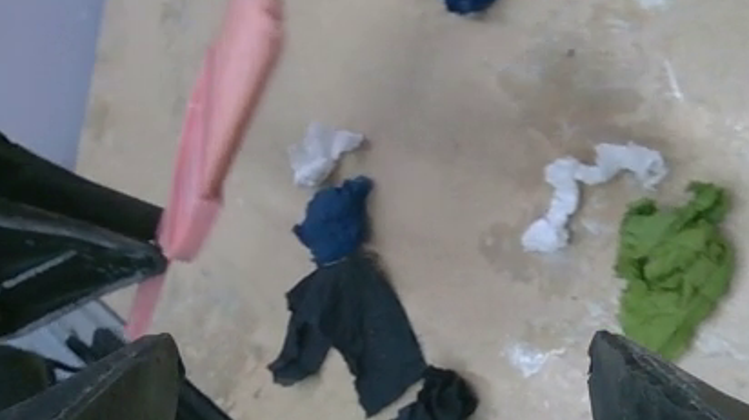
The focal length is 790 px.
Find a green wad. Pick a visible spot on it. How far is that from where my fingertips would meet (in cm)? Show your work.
Where the fingertips would meet: pixel (375, 389), depth: about 14.8 cm
Green wad: pixel (675, 266), depth: about 30.4 cm
Ahead = object depth - fingertip depth = 30.4 - 14.8 = 15.6 cm
Right of the fingertips: about 11.4 cm
Down from the fingertips: about -1.9 cm
Total distance = sqrt(ahead^2 + right^2 + down^2) = sqrt(15.6^2 + 11.4^2 + (-1.9)^2) = 19.4 cm
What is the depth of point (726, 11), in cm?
31.1
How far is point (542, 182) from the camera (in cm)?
37.0
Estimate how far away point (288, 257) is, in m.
0.510
